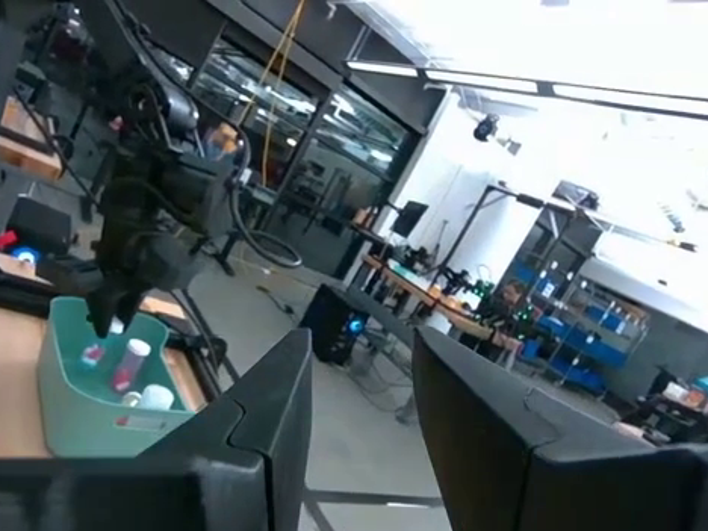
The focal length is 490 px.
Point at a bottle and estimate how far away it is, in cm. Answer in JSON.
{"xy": [138, 348], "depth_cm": 57.3}
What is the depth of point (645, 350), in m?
4.541
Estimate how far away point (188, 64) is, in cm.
447.4
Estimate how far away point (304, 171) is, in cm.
520.8
